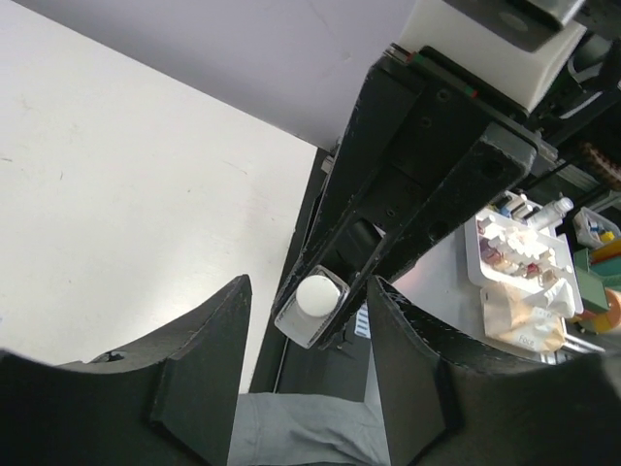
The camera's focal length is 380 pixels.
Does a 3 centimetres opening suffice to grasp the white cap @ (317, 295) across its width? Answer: yep
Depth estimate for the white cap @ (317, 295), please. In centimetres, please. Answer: approximately 16.0 centimetres
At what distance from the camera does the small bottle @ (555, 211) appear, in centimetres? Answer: approximately 82.8 centimetres
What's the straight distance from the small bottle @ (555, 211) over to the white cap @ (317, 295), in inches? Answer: approximately 33.8 inches
